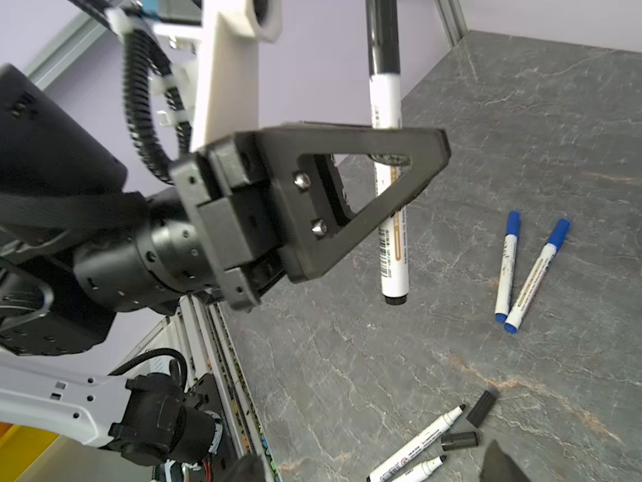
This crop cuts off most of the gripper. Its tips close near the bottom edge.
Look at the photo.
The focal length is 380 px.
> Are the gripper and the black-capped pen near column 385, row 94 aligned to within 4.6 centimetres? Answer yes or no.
no
